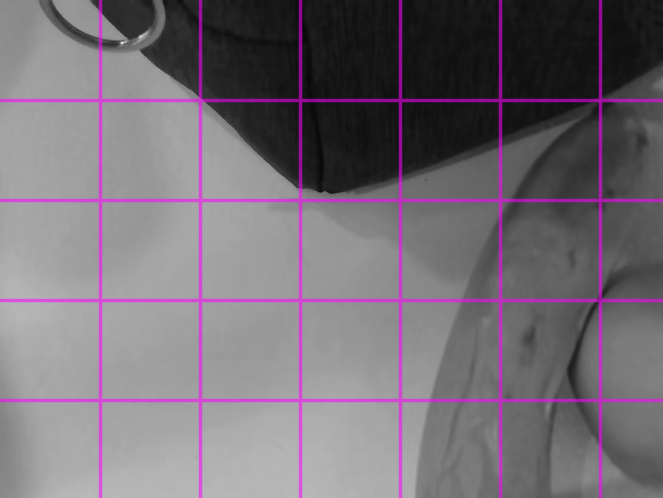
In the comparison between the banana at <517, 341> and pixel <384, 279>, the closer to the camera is the banana at <517, 341>.
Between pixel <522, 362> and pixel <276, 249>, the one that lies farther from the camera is pixel <276, 249>.
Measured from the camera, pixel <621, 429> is 0.17 meters away.
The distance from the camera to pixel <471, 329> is 0.18 meters.
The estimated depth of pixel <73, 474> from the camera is 0.21 meters.
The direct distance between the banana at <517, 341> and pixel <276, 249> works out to 0.08 meters.
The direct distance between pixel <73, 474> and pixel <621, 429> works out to 0.17 meters.
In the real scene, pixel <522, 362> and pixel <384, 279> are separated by 0.05 meters, point to point.
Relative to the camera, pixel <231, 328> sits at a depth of 0.21 meters.
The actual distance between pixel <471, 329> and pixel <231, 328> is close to 0.08 meters.
